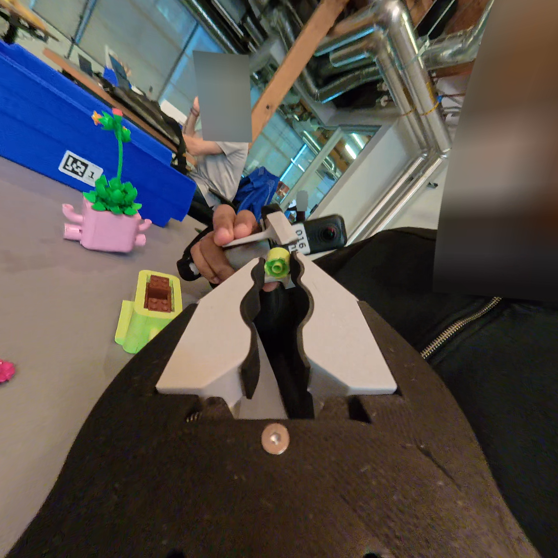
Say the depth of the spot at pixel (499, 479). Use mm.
Roughly 158mm from the viewpoint.

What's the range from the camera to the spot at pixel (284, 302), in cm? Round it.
It's 38cm away.

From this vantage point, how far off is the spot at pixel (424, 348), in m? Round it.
0.22m, roughly.

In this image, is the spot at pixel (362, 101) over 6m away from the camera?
Nope.

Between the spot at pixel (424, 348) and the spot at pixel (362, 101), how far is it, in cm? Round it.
My estimate is 421cm.

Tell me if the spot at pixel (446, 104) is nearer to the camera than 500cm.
Yep.

